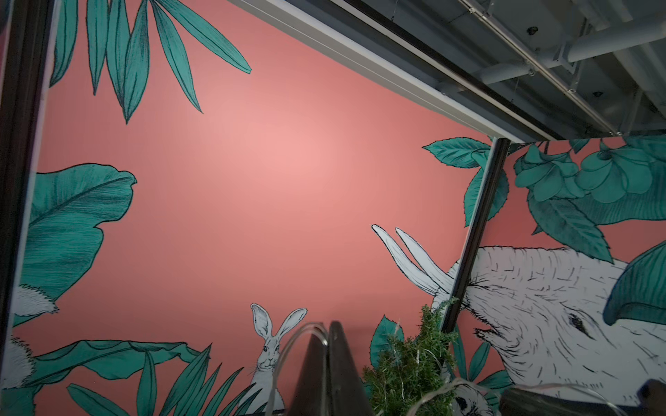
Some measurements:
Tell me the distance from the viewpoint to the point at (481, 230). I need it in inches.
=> Approximately 34.2 in
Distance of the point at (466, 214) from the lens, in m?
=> Approximately 0.877 m
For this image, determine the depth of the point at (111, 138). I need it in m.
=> Approximately 0.458 m
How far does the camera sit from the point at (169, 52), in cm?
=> Approximately 47.4 cm
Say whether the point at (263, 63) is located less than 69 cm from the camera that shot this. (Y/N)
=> Y
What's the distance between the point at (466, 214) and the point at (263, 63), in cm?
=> Approximately 82.9 cm
